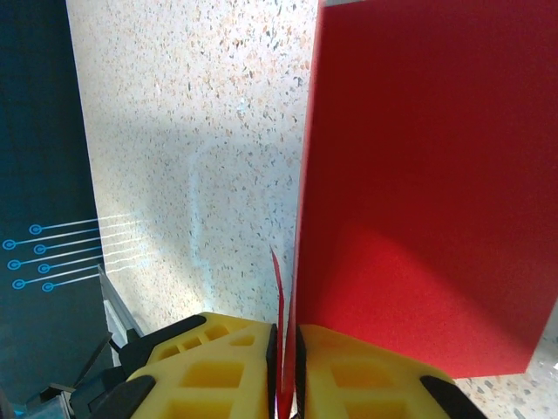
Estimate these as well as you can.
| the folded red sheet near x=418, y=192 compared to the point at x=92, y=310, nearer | folded red sheet near x=418, y=192 |
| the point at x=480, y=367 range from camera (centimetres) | 9.9 |
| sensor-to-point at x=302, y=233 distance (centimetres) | 14.1 |
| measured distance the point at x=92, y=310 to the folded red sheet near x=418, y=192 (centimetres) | 72.7 |
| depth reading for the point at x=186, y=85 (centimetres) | 22.5 |
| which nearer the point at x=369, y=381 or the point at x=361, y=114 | point at x=369, y=381 |
